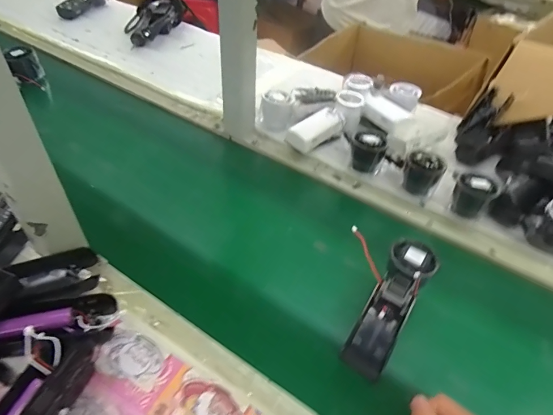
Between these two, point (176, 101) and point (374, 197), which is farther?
point (176, 101)

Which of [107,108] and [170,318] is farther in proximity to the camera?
[107,108]

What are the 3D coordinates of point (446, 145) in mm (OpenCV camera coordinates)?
(292, -107, 638)

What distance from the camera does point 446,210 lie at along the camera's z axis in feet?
1.79

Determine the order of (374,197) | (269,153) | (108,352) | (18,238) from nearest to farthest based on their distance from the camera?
(108,352) → (18,238) → (374,197) → (269,153)

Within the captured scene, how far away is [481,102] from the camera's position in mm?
678

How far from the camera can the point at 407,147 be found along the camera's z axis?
0.60m

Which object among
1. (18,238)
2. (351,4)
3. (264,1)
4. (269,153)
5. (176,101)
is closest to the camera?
(18,238)

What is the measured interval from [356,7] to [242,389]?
162.1cm

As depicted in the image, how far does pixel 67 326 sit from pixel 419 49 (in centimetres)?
111.2

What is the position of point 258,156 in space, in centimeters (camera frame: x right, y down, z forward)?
(-3.2, -9.2, 68.0)

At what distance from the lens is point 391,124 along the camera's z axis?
0.63m

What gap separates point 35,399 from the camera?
28.6cm

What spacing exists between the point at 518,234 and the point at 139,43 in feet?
2.77

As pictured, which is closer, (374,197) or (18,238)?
(18,238)

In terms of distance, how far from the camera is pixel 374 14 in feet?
5.24

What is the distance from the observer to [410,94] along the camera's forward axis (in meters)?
0.69

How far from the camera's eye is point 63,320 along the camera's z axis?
0.37 metres

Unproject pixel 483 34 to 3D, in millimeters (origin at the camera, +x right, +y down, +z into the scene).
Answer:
(857, -716, 1532)

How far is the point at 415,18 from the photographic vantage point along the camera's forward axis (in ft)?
5.20

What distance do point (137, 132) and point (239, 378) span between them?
530 millimetres

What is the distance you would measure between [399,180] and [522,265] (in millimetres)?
204

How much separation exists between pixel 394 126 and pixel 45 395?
0.58 m
